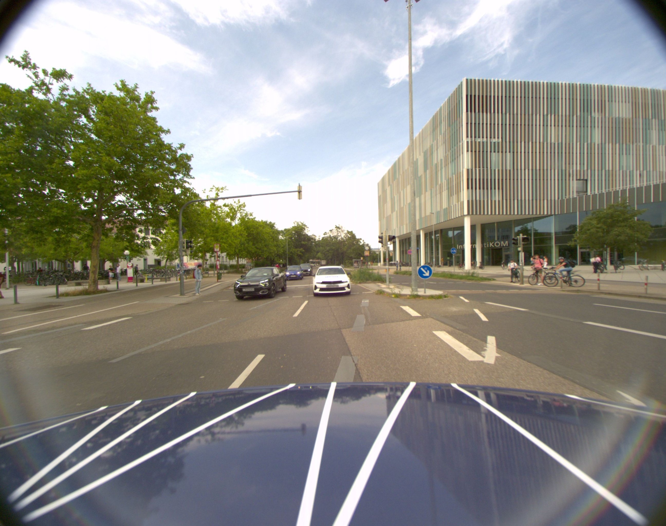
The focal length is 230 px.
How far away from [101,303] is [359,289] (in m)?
12.9

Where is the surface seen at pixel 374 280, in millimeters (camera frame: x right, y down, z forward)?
(2989, 1083, 17260)

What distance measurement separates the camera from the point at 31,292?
17510 millimetres

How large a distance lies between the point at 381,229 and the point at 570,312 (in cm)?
7051

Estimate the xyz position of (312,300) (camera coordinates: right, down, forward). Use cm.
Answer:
(-103, 160, 1075)

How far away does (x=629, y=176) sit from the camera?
36586 millimetres

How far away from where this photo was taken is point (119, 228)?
16197 millimetres

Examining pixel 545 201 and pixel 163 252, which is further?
pixel 163 252

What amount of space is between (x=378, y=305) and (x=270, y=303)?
16.1 feet

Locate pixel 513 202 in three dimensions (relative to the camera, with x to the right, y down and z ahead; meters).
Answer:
(26.91, -9.48, 35.04)

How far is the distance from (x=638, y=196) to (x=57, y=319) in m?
54.0

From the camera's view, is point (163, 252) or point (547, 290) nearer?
point (547, 290)

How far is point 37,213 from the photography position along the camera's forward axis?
12.0 m

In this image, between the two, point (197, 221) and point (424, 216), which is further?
point (424, 216)

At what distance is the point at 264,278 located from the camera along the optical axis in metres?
11.6

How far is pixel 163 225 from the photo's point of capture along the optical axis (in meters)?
17.7

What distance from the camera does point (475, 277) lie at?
1999cm

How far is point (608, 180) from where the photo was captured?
1431 inches

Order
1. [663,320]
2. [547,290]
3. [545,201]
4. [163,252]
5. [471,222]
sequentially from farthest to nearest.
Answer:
[471,222] → [163,252] → [545,201] → [547,290] → [663,320]

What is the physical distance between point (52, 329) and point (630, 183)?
210 feet

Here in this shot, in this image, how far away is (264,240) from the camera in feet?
128

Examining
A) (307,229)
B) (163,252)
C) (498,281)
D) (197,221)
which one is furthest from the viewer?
(307,229)

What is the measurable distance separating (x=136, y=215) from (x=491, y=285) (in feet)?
79.1
